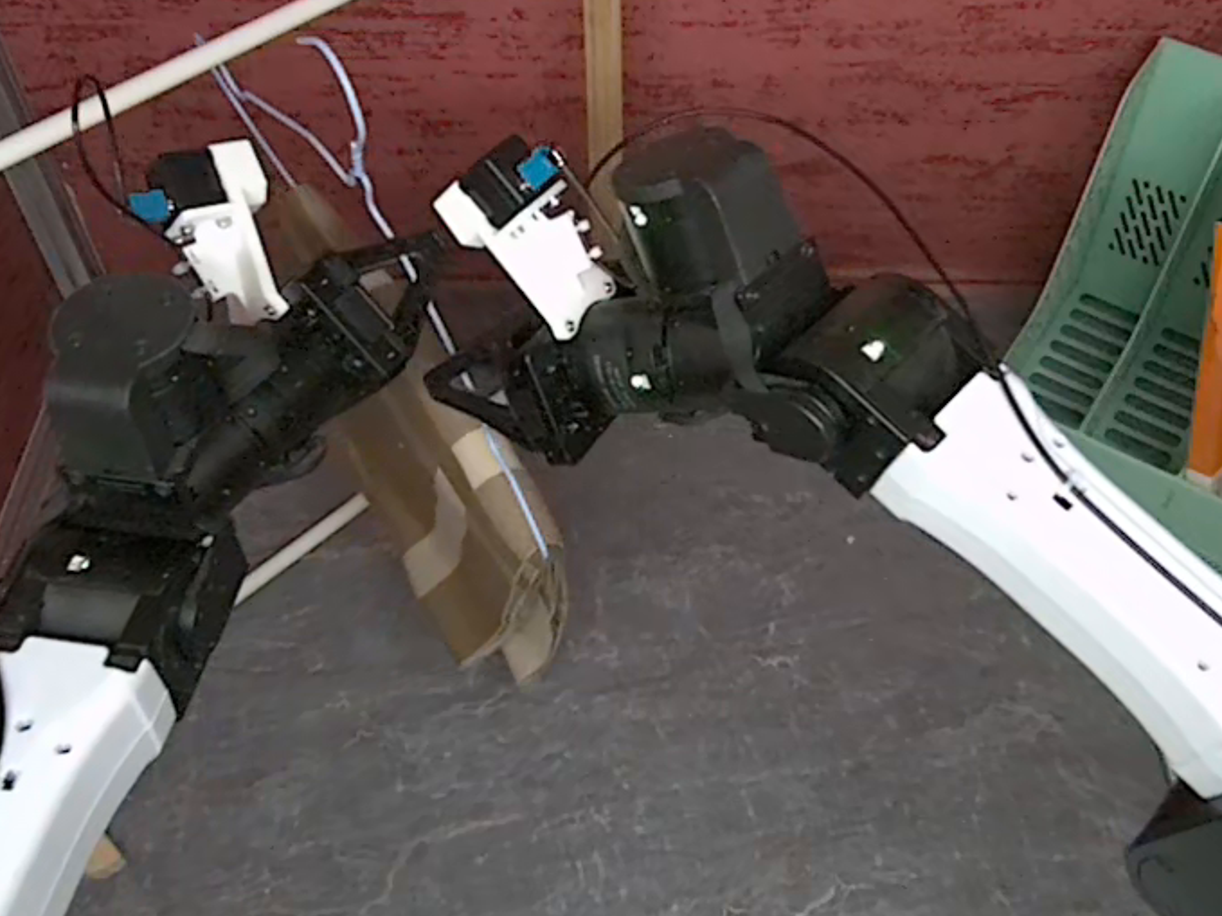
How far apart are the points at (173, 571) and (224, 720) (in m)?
0.469
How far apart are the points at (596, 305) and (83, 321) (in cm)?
23.2
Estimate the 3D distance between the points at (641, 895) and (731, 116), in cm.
62.7
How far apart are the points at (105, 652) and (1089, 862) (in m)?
0.679
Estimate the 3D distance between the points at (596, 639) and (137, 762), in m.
0.512
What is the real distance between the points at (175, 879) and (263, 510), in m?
0.301
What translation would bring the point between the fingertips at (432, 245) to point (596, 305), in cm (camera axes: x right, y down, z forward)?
9.0, 3.6, -5.7
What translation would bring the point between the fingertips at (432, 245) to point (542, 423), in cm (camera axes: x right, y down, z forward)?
6.6, 9.4, -8.4
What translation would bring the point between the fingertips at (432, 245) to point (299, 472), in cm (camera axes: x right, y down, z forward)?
-5.6, 11.8, -5.7
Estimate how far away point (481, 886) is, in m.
0.880
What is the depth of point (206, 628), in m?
0.545
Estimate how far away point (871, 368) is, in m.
0.518
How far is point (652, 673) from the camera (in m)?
0.983
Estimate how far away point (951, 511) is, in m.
0.522
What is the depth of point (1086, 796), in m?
0.928
